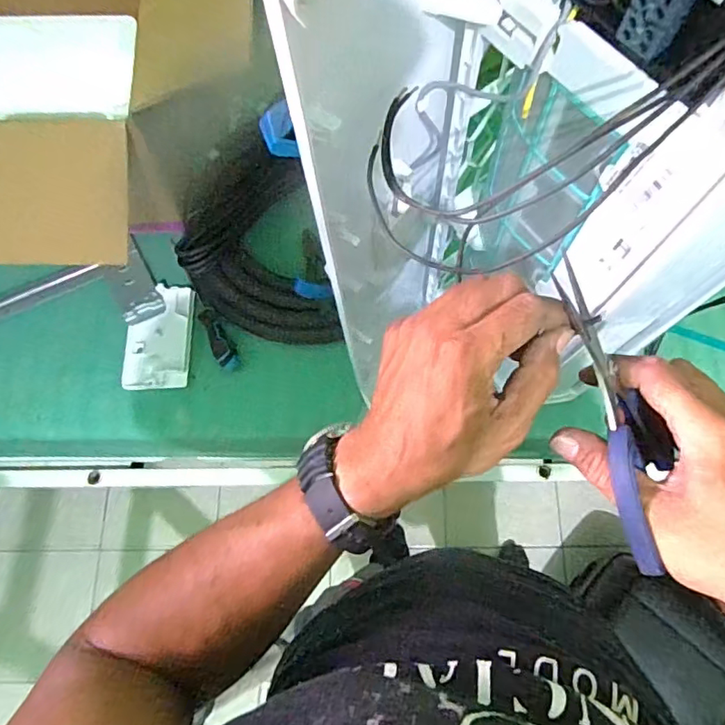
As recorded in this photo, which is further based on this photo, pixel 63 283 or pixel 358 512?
pixel 63 283

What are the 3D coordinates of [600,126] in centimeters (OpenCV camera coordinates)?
(15.8, -15.7, 35.0)

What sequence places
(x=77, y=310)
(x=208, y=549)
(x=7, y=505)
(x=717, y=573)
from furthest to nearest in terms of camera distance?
(x=7, y=505) → (x=77, y=310) → (x=208, y=549) → (x=717, y=573)

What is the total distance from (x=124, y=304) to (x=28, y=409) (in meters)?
0.202

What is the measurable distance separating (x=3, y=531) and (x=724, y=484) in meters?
1.647

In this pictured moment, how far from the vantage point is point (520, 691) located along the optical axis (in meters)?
0.293

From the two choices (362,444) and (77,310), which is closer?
(362,444)

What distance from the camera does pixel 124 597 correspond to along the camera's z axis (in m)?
0.348

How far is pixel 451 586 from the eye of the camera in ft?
1.335

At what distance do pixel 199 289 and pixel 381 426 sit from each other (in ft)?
2.087

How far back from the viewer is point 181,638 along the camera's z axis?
0.325 meters

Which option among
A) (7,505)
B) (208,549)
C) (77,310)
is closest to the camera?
(208,549)

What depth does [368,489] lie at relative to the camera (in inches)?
11.62

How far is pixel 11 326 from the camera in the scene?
83.1cm

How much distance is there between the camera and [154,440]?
0.821 metres

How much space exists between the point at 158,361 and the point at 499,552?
967 mm

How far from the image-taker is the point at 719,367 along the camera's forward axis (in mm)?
823

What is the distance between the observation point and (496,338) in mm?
263

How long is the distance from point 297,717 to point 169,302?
2.352 feet

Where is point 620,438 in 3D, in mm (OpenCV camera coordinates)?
(137, 40, 286)

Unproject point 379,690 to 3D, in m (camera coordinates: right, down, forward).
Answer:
(0.008, 0.149, 0.253)

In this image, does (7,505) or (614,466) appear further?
(7,505)

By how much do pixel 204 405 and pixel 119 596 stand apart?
1.609 ft
